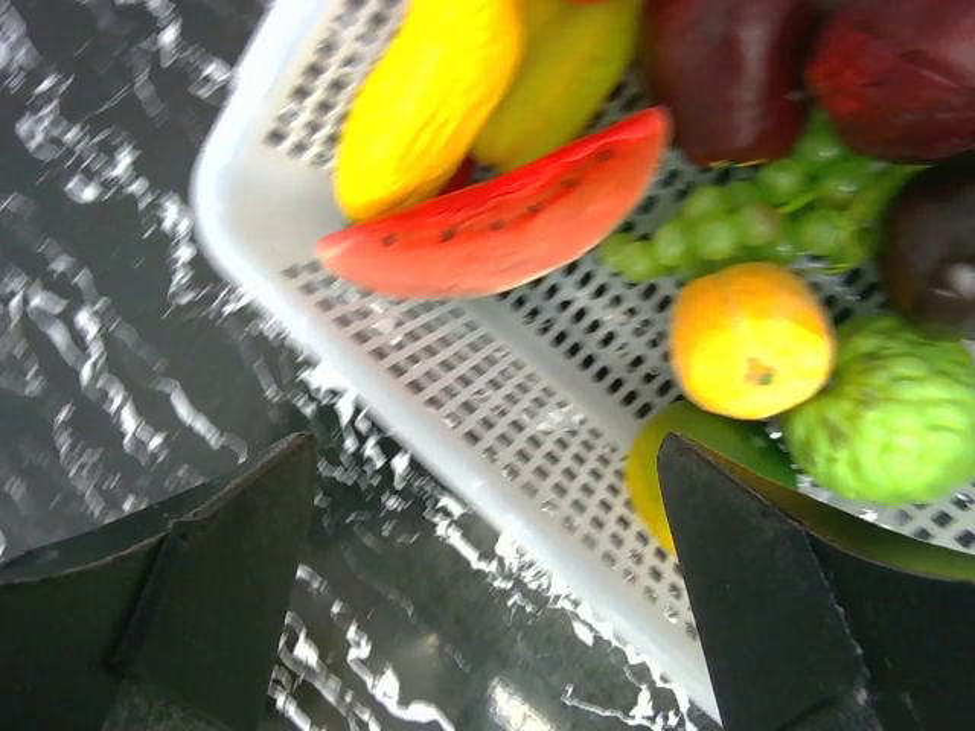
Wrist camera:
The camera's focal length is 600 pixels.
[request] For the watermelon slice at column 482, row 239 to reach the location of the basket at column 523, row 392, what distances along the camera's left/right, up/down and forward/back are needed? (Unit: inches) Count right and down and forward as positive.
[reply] 0.8, 2.7, 0.9
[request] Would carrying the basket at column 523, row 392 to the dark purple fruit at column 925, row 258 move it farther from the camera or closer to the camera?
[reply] closer
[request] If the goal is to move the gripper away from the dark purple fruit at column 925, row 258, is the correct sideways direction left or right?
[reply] left
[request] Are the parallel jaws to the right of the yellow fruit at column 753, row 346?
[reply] no
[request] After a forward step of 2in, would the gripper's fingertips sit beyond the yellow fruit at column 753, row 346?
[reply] no
